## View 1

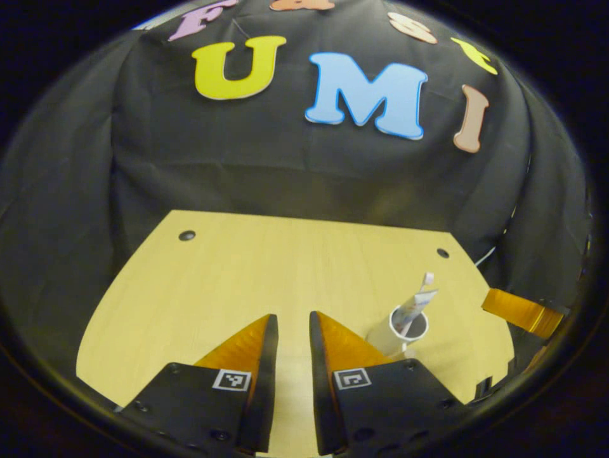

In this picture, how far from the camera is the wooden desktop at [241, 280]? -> About 37.2 centimeters from the camera.
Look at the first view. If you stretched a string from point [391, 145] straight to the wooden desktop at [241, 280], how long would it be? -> It comes to 51.7 centimeters.
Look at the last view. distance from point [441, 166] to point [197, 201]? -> I get 76.3 centimeters.
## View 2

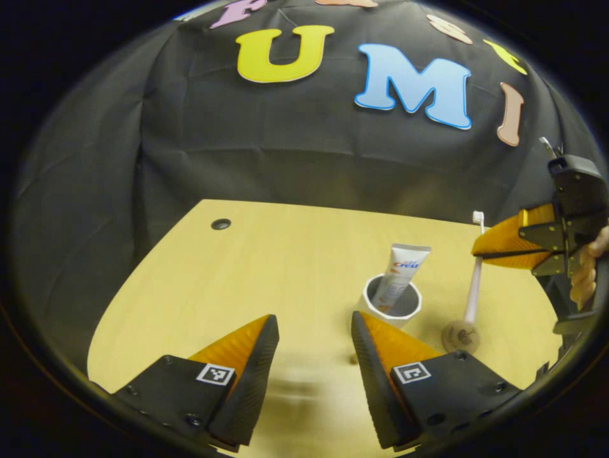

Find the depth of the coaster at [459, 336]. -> Depth: 24.9 centimeters.
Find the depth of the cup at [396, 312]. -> Roughly 28.6 centimeters from the viewpoint.
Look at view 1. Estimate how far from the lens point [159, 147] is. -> Approximately 42.9 centimeters.
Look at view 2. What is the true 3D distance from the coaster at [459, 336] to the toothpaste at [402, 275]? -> approx 24.6 centimeters
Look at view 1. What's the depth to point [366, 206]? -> Looks like 56.9 centimeters.
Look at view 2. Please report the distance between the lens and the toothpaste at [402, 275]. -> It's roughly 23.6 centimeters from the lens.
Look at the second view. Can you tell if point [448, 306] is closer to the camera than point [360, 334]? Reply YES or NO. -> NO
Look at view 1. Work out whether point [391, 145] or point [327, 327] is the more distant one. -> Probably point [391, 145].
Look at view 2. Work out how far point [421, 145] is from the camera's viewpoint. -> Close to 55.6 centimeters.
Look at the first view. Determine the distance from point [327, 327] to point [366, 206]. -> About 50.6 centimeters, straight-line.
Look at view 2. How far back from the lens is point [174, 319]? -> It's about 28.6 centimeters away.
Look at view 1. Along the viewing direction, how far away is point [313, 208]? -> The depth is 57.2 centimeters.
